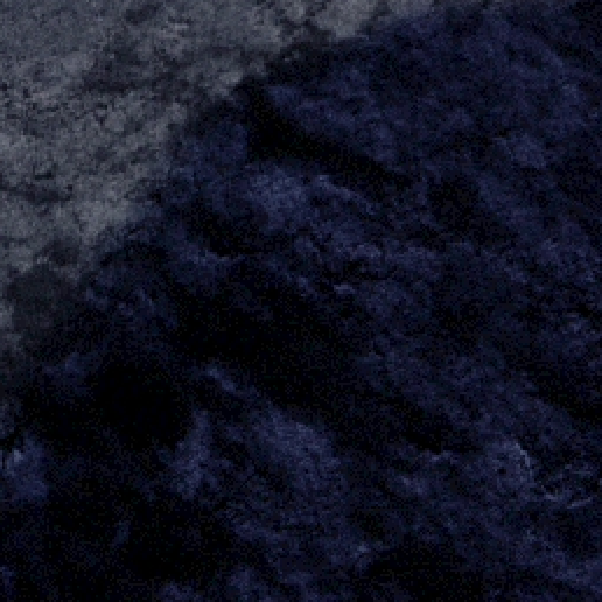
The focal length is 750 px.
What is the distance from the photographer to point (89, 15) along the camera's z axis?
6.77 ft

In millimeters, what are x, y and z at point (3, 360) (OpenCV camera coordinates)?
(-673, 121, 1731)

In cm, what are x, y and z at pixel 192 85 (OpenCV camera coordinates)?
(-27, -54, 177)

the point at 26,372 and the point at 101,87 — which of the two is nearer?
the point at 26,372

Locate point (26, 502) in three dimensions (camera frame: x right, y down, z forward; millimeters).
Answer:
(-545, 386, 1563)

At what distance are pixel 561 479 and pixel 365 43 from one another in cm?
99

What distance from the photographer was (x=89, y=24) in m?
2.05

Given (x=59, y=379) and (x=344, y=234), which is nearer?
(x=344, y=234)

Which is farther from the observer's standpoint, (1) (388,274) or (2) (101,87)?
(2) (101,87)

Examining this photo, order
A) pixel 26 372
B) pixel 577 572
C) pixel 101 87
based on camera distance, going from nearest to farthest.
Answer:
pixel 577 572 < pixel 26 372 < pixel 101 87

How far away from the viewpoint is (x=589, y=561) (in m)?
1.57

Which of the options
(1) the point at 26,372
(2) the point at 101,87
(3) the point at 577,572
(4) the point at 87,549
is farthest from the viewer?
(2) the point at 101,87

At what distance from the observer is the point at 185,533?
142 centimetres

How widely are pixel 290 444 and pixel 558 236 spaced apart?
2.33 feet

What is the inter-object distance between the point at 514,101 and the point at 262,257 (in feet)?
2.13

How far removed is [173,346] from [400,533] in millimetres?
563

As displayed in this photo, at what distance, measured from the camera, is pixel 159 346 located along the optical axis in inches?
60.8

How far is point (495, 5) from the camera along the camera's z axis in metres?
1.58

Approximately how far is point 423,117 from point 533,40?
33 centimetres

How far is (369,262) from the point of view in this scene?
4.93 ft

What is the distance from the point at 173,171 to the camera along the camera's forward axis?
170cm

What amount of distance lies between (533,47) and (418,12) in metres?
0.27

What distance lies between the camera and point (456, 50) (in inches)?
61.4
